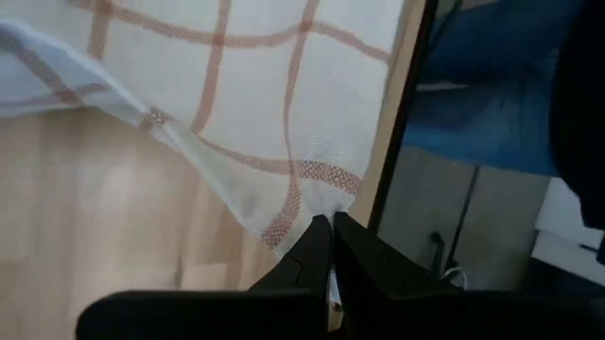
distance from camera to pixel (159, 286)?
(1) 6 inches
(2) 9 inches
(2) 9 inches
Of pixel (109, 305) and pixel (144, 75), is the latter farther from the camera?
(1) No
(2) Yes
(2) Yes
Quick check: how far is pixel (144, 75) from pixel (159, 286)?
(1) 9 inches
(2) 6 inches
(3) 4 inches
(2) 6 inches
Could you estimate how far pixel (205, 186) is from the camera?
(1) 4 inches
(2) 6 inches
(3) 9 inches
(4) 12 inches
(3) 9 inches
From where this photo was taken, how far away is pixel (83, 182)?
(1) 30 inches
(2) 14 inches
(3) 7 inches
(3) 7 inches
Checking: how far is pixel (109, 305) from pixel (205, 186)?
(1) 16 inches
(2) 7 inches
(2) 7 inches
